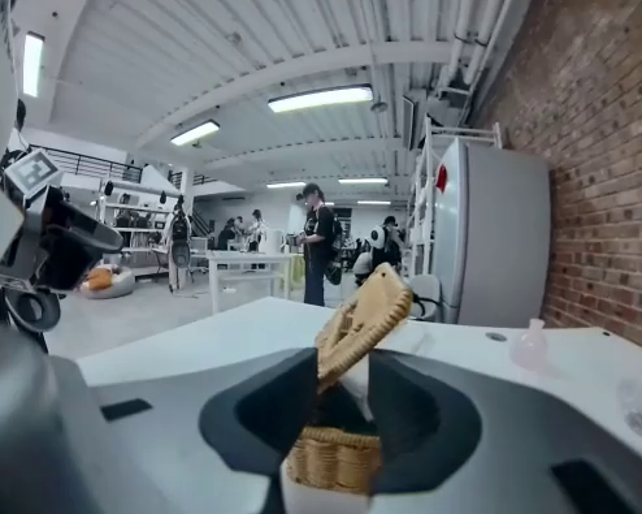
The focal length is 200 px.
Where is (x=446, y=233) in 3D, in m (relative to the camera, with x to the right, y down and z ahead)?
(0.704, -0.130, 0.969)

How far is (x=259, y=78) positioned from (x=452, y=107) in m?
2.299

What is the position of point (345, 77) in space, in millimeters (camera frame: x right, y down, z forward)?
(233, -2173, 1852)

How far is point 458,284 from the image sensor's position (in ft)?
2.639

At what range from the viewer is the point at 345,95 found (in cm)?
173.7

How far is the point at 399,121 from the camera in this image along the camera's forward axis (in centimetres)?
263.9

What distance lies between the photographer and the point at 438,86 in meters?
1.469

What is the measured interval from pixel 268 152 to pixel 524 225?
456.0 centimetres

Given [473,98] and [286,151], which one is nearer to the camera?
[473,98]

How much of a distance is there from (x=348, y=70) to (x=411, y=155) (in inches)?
96.35

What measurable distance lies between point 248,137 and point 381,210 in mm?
3245

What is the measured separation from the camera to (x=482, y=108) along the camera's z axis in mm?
1351

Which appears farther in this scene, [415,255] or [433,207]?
[415,255]

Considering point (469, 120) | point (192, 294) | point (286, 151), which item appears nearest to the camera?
point (469, 120)

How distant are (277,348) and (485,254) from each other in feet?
3.147

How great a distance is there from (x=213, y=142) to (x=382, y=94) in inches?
137.16

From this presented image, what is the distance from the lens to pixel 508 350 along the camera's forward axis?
12.35 inches

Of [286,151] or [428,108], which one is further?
[286,151]

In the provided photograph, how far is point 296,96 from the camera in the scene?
72.18 inches

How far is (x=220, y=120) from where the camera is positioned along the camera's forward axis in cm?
282.3

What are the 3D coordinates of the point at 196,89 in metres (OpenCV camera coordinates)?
(-1.782, -2.257, 1.984)

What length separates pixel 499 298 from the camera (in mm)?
727

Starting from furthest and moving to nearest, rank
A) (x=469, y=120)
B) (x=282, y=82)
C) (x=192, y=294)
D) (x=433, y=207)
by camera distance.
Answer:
1. (x=192, y=294)
2. (x=282, y=82)
3. (x=469, y=120)
4. (x=433, y=207)
